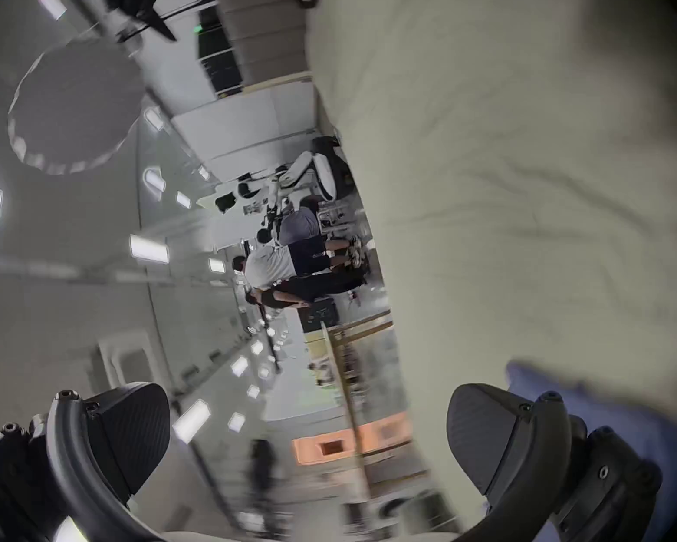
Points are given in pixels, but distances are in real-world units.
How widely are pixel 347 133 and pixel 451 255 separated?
0.72 metres

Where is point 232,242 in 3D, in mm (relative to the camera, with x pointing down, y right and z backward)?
(-727, -2654, -5781)

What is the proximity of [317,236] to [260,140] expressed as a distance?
1.62 m

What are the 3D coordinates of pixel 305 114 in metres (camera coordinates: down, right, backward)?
(-2.069, -0.385, -2.829)

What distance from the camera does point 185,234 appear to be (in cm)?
549.9

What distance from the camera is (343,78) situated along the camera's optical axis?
71.5 centimetres

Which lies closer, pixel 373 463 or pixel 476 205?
pixel 476 205

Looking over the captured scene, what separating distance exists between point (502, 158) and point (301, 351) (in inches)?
331.95

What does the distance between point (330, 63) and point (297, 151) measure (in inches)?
124.59

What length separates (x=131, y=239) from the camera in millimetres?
3018

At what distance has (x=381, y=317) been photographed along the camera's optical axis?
2596 mm

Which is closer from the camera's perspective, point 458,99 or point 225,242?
point 458,99

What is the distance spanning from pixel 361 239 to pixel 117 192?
246.30 inches

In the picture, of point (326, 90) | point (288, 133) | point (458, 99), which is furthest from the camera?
point (288, 133)

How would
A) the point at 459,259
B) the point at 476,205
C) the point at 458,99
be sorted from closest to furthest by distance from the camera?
the point at 458,99 < the point at 476,205 < the point at 459,259

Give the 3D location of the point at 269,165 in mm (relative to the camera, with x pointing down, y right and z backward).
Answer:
(-1792, -1134, -3819)

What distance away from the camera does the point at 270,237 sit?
3.09 metres

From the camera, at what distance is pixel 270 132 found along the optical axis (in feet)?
9.70

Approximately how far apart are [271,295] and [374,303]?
141.6 centimetres

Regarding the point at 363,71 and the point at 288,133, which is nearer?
the point at 363,71

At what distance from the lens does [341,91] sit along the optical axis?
2.618 feet

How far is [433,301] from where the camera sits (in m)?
0.68

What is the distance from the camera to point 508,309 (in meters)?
0.38
